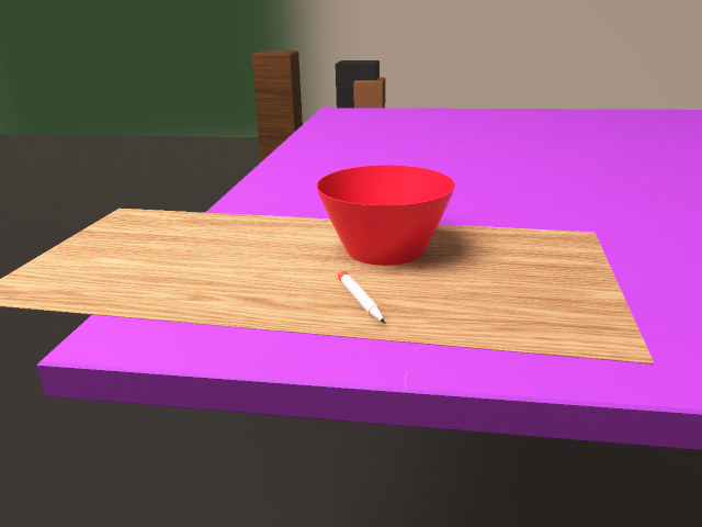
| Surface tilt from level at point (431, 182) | 71 degrees |
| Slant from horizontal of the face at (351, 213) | 71 degrees |
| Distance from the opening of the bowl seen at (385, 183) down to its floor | 6 cm |
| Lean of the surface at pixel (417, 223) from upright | 21 degrees |
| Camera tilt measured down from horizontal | 24 degrees |
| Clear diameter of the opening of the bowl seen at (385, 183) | 12 cm |
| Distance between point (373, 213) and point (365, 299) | 8 cm |
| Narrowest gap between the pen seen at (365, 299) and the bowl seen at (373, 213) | 3 cm |
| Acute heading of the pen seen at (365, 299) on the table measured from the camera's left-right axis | 69 degrees |
